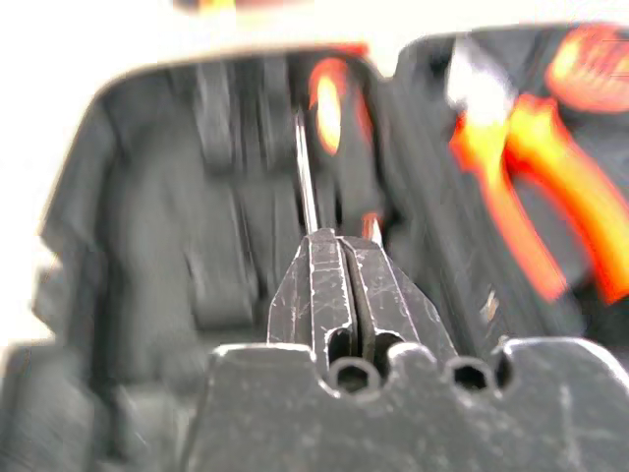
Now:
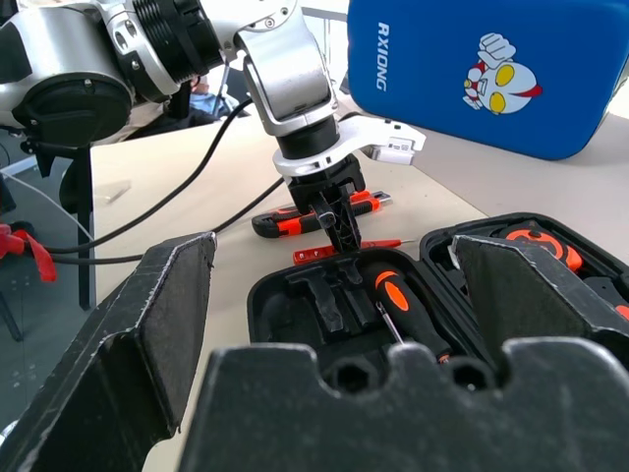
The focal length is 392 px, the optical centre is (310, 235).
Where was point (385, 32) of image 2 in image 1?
out of view
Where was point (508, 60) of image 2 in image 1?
out of view
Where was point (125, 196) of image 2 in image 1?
out of view
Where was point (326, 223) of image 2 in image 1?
out of view
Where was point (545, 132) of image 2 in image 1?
out of view
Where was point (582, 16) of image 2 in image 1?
out of view
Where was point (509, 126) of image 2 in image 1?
out of view
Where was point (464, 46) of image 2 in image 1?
out of view
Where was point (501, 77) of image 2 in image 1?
out of view
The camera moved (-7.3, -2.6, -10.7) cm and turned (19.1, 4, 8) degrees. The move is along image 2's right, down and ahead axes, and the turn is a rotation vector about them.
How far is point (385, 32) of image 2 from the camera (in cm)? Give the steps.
Match in image 1: out of view, so can't triangulate
Depth by eye: about 55.8 cm
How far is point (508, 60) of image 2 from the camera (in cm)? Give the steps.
Match in image 1: out of view, so can't triangulate
Depth by eye: about 47.3 cm
